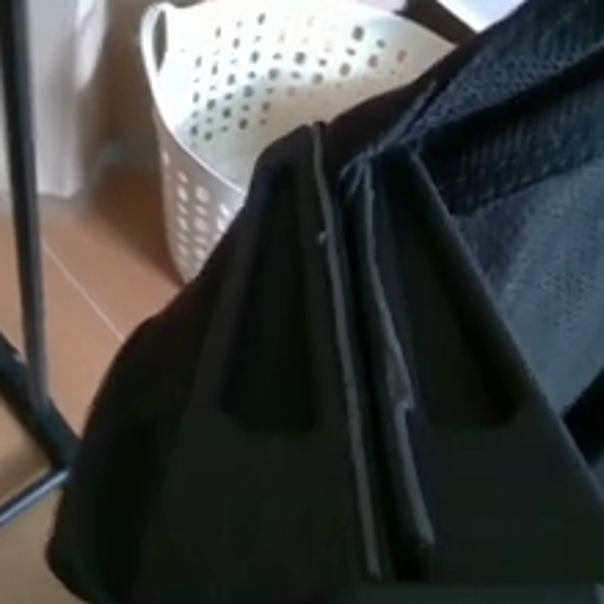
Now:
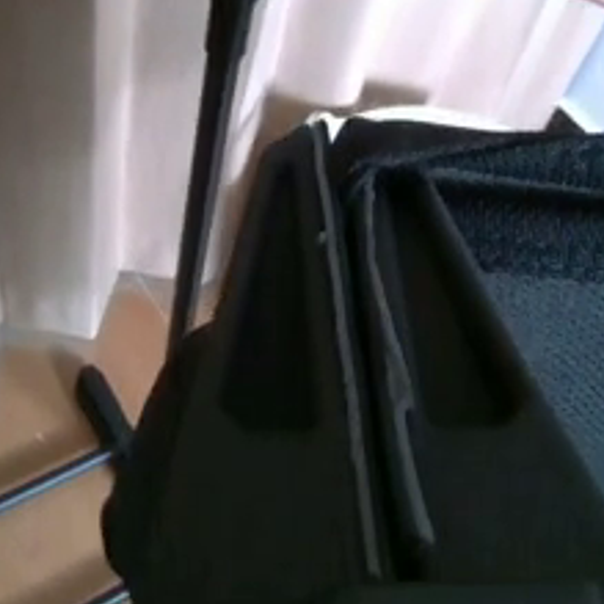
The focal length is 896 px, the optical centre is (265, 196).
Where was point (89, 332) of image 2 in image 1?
out of view
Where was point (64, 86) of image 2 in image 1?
out of view
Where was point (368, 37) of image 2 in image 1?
out of view
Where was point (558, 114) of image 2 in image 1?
out of view
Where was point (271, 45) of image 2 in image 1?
out of view
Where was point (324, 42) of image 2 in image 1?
out of view
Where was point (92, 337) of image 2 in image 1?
out of view
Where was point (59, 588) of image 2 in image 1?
out of view
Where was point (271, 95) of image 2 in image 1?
out of view
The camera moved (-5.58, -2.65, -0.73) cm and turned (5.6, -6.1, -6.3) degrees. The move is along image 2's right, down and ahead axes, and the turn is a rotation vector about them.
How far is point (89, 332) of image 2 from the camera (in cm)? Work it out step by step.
In image 1: out of view, so can't triangulate
Depth by eye ≈ 121.6 cm
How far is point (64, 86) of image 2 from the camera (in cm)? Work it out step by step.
In image 1: out of view, so can't triangulate
Depth by eye ≈ 88.5 cm
